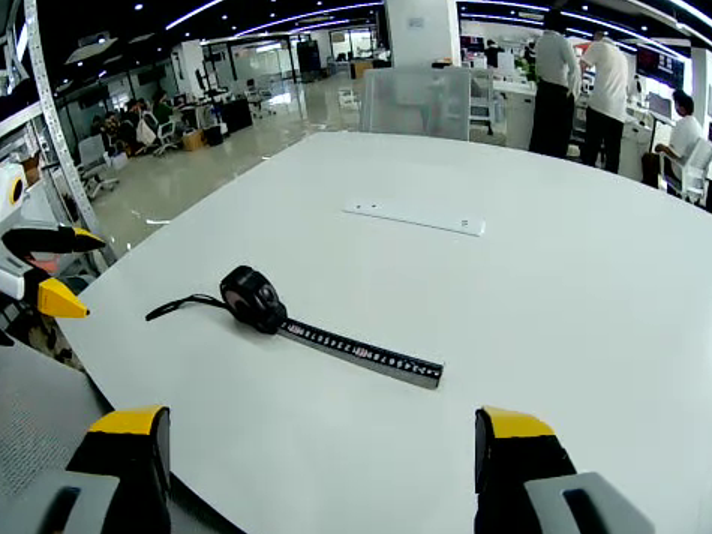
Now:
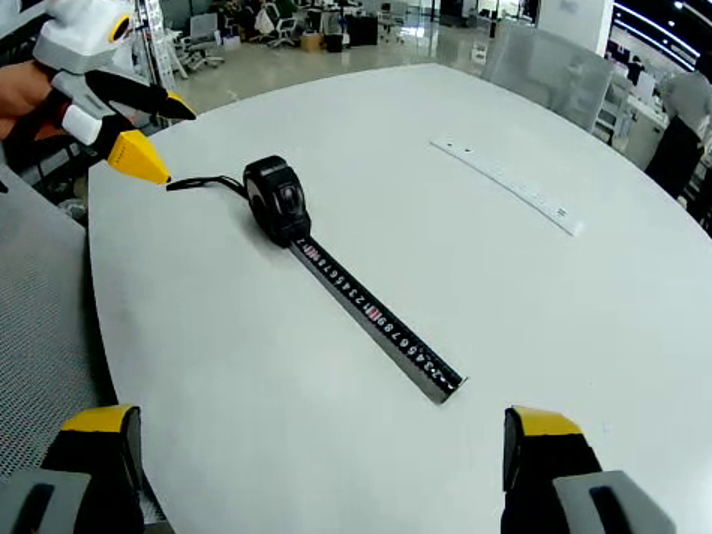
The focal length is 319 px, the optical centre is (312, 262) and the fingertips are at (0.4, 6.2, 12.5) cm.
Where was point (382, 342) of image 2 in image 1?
[376, 368]
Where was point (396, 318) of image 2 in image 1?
[379, 348]
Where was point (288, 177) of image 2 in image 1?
[261, 280]
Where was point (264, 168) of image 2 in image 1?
[239, 278]
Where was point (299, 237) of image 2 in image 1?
[281, 322]
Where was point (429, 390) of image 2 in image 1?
[423, 383]
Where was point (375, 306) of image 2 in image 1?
[360, 347]
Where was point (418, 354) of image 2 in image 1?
[405, 364]
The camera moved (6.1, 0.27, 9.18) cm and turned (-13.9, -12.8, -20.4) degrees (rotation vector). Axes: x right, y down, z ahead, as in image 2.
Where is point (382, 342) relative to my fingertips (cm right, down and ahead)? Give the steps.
Match in image 1: (376, 368)
Lens distortion: small
Corrected for the turn = (376, 368) rotated by (13.9, 12.8, 20.4) degrees = (419, 320)
Disparity in x = 419 - 382 = 37 px
Pixels from centre = 419 - 312 = 107 px
Depth = (focal length * move right - pixels from centre * move ahead) / disparity = (319 * 6.1 - 107 * 9.18) / 37 = (1945.9 - 982.26) / 37 = 963.64 / 37 = 26.0 cm
Right of the camera ≈ 6.0 cm
Down from the camera ≈ 6.8 cm
From the fingertips = (right, down, depth) - fingertips = (6.0, 6.8, 26.0) - (0.4, 6.2, 12.5) = (5.6, 0.6, 13.5) cm
Would the fingertips close on that exact spot? no
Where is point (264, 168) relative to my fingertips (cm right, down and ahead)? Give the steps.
Match in image 1: (239, 278)
Lens distortion: small
Corrected for the turn = (239, 278) rotated by (13.9, 12.8, 20.4) degrees = (322, 188)
Disparity in x = 322 - 264 = 58 px
Pixels from centre = 322 - 312 = 10 px
Depth = (focal length * move right - pixels from centre * move ahead) / disparity = (319 * 6.1 - 10 * 9.18) / 58 = (1945.9 - 91.8) / 58 = 1854.1 / 58 = 32.0 cm
Right of the camera ≈ -5.0 cm
Down from the camera ≈ -9.8 cm
From the fingertips = (right, down, depth) - fingertips = (-5.0, -9.8, 32.0) - (0.4, 6.2, 12.5) = (-5.4, -16.0, 19.5) cm
Would the fingertips close on that exact spot? no
